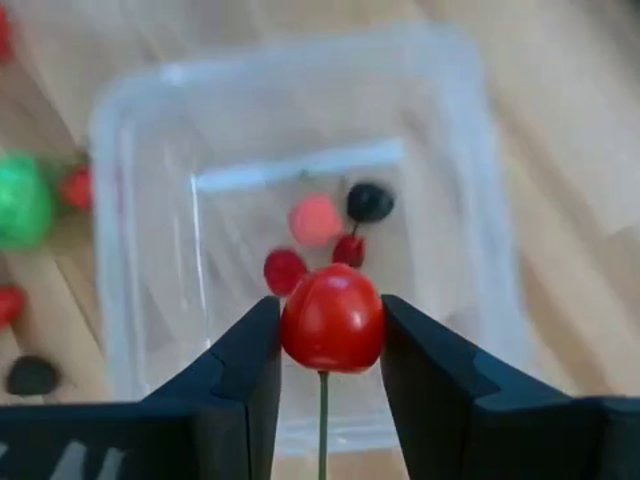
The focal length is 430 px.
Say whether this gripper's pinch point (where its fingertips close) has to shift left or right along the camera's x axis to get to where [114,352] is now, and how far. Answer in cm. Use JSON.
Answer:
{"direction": "left", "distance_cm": 9.2}

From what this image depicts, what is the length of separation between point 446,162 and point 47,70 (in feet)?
0.821

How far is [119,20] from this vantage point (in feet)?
0.863

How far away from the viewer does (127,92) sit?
0.621 ft

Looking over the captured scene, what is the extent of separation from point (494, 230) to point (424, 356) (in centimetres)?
18.4

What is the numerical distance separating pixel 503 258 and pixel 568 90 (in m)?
0.101

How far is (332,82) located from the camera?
0.254m

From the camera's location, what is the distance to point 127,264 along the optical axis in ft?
0.615

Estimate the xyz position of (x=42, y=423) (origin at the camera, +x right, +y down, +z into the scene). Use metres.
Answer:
(-0.023, 0.015, 0.034)

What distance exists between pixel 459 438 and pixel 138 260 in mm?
223

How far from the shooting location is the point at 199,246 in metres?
0.247

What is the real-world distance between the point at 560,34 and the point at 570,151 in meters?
0.068

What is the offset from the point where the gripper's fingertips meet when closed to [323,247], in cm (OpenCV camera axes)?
(-0.2, -1.5, 13.1)

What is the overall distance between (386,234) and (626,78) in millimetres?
157

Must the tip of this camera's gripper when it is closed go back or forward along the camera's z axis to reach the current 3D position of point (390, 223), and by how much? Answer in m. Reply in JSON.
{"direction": "forward", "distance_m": 0.135}

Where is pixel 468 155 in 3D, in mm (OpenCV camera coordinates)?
(82, -47, 247)

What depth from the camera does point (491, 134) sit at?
0.248m

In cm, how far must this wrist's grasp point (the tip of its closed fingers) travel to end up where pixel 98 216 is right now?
12.4

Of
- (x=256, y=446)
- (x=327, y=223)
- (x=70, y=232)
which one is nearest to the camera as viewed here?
(x=256, y=446)

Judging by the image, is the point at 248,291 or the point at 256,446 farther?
the point at 248,291

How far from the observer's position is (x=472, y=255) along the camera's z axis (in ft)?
0.792

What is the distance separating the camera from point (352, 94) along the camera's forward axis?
25.3 centimetres

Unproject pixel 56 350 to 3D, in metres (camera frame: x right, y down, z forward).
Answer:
(-0.155, 0.065, 0.244)

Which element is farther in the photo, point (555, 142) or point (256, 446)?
point (555, 142)

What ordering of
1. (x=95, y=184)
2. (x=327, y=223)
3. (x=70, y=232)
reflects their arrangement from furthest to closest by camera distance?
(x=70, y=232) → (x=327, y=223) → (x=95, y=184)

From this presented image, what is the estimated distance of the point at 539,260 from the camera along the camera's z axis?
0.240 m

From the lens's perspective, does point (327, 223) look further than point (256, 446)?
Yes
